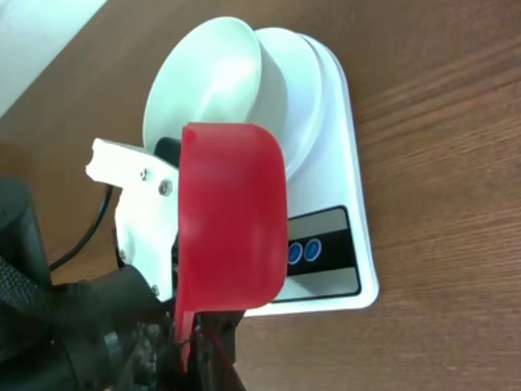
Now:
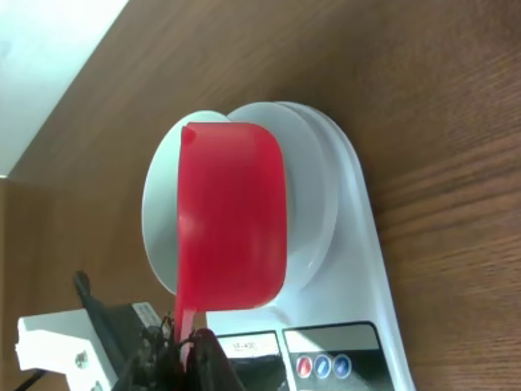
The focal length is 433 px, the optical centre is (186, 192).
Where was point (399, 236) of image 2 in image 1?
[373, 142]
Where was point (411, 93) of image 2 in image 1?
[396, 26]
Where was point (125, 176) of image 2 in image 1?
[118, 118]
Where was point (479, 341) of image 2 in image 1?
[432, 220]
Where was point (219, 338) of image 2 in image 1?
hidden
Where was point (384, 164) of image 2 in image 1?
[367, 85]
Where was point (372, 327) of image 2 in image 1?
[344, 211]
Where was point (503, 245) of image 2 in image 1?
[459, 140]
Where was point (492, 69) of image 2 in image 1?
[465, 3]
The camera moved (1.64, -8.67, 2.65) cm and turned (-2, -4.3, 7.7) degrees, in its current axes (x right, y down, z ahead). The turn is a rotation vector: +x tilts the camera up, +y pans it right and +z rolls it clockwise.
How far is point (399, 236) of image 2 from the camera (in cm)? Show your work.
Same point in image 1: (373, 142)
Lens distortion: small
Corrected for the turn = (373, 142) rotated by (2, 4.3, -7.7) degrees = (404, 97)
Shift in y = 97 - 236 = -139 px
Pixels from centre = 97 - 192 = -95 px
Depth = (focal length * move down - pixels from centre * move ahead) / shift = (433 * (-8.67) - (-95) * 2.65) / (-139) = (-3754.11 - (-251.75)) / (-139) = -3502.36 / (-139) = 25.2 cm
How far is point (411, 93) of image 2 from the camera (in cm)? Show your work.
Same point in image 1: (396, 26)
Lens distortion: small
Corrected for the turn = (396, 26) rotated by (2, 4.3, -7.7) degrees = (414, -29)
Shift in y = -29 - 93 = -122 px
Pixels from centre = -29 - 192 = -221 px
Depth = (focal length * move down - pixels from centre * move ahead) / shift = (433 * (-8.67) - (-221) * 2.65) / (-122) = (-3754.11 - (-585.65)) / (-122) = -3168.46 / (-122) = 26.0 cm
